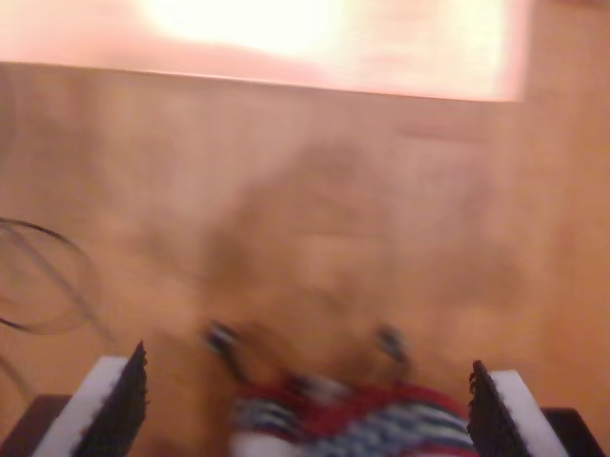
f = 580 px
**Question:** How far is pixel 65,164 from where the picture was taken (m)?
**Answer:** About 0.279 meters.

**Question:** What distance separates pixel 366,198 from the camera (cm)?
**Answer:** About 31.1 centimeters.

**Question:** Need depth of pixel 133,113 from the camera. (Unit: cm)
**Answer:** About 27.7 centimeters.

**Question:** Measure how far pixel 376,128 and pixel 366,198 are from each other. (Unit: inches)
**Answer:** About 1.5 inches.

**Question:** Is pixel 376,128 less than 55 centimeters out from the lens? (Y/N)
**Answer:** Y.

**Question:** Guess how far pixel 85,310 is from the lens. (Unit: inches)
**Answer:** About 12.0 inches.

